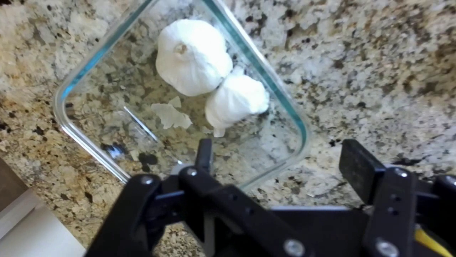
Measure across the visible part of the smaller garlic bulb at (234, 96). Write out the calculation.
True size ≈ 5.6 cm
Opposite edges: (205, 114), (261, 82)
Apparent size = √((261 - 205)² + (114 - 82)²) = 64 px
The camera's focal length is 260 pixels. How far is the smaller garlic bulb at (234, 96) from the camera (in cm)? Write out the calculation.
Distance = focal length · true size / apparent size = 260 · 5.6 / 64 = 22.8 cm
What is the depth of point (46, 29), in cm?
24.7
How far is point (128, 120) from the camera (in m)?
0.280
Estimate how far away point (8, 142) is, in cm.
31.5
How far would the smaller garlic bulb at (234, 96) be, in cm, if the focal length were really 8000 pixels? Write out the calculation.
Distance = focal length · true size / apparent size = 8000 · 5.6 / 64 = 700.0 cm
